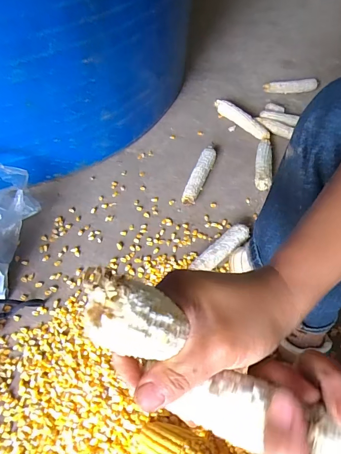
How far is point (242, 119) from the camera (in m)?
0.922
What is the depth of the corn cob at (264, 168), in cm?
85.1
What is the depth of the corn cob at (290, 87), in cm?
105.0
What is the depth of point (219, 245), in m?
0.680
